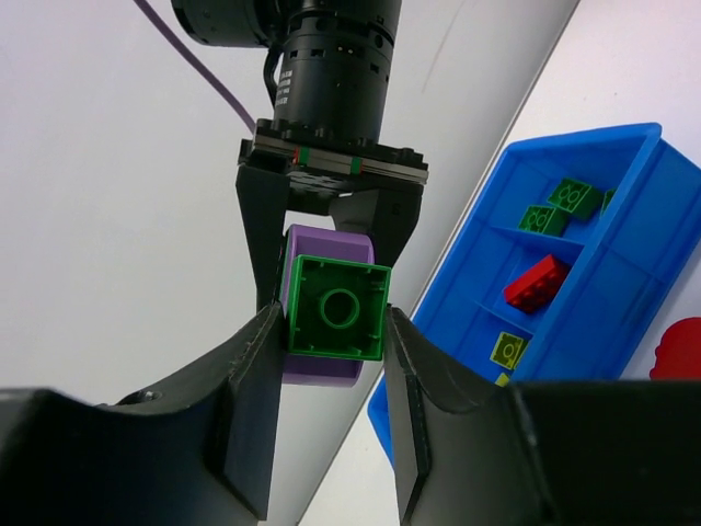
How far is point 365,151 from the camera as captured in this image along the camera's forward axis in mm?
189

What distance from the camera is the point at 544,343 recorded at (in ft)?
0.99

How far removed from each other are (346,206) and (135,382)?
0.61 m

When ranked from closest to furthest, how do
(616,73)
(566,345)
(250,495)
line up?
(250,495), (566,345), (616,73)

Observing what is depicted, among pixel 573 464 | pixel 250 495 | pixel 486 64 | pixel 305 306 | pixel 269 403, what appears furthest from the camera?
pixel 486 64

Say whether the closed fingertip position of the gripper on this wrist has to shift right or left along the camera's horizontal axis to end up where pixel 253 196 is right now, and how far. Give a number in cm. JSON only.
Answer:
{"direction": "left", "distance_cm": 3.5}

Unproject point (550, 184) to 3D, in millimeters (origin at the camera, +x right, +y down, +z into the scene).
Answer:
(222, -89, 485)

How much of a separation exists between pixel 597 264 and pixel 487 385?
0.879ft

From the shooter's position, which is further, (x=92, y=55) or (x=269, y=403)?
(x=92, y=55)

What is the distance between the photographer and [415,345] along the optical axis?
0.345 ft

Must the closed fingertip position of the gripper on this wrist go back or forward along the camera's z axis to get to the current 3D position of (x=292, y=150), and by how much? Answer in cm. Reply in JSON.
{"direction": "forward", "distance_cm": 3.5}

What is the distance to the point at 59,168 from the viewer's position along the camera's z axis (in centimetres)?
61.0

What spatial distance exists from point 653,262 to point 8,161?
773mm

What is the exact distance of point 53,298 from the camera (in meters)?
0.64

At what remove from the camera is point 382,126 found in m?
0.70

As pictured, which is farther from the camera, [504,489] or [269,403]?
[269,403]

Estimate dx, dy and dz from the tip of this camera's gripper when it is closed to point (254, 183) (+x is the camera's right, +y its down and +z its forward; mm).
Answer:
(-35, -52, 28)

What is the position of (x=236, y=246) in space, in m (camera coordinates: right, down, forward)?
(-0.188, -0.028, 0.680)

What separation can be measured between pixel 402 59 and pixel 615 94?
0.33m

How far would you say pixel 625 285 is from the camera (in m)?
0.31

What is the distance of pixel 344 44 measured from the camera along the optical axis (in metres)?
0.20

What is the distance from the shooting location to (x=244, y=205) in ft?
0.58

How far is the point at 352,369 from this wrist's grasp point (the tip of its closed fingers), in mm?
22

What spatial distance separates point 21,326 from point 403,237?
0.69 metres

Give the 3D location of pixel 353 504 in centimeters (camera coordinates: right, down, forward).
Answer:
(-0.2, 33.6, 59.5)

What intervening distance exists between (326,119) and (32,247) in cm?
62.3
